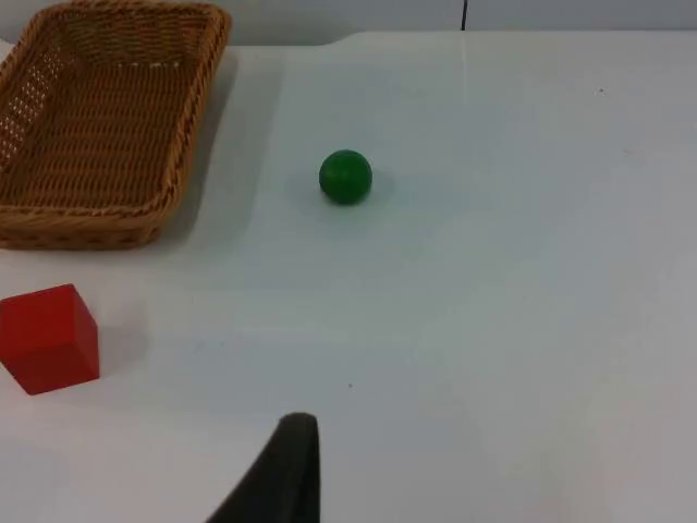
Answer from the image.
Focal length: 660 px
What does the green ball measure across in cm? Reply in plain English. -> Roughly 4.3 centimetres.
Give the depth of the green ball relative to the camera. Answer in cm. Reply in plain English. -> 53.3 centimetres.
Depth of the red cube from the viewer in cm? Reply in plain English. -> Maybe 42.0 centimetres.
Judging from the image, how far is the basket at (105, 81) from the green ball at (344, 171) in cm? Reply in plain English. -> That's roughly 29.1 centimetres.
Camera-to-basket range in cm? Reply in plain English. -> 66.1 centimetres or so.
